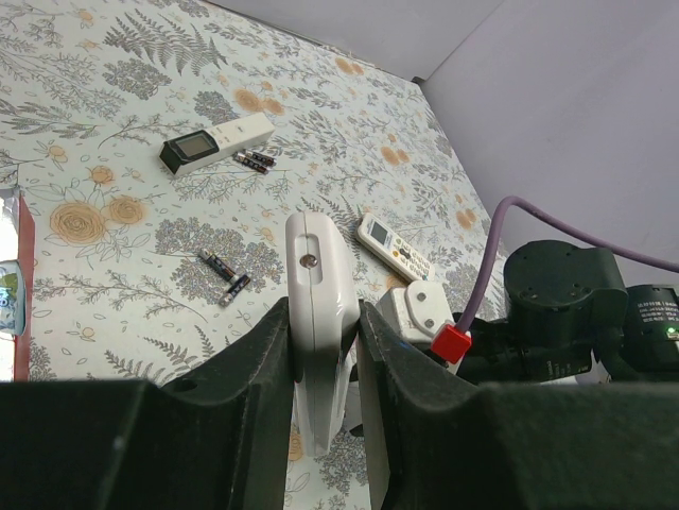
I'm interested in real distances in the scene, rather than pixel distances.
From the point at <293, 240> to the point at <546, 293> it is 8.0in.
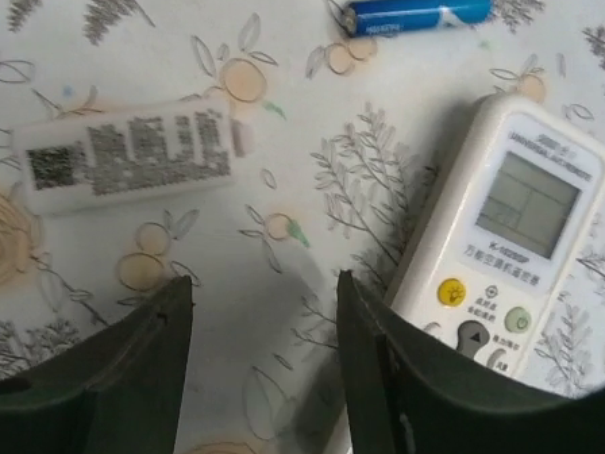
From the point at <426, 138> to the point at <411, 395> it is 4.2in.
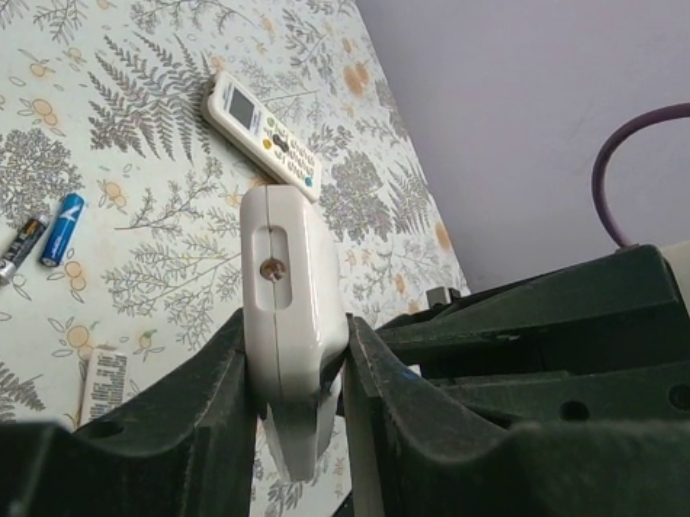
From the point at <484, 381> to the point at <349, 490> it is 11.8in.
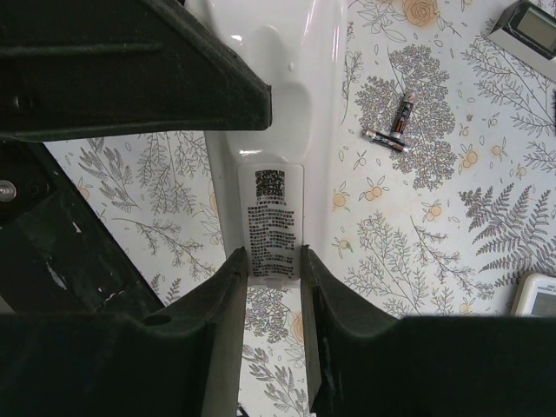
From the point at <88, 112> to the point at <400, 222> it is 11.3in.
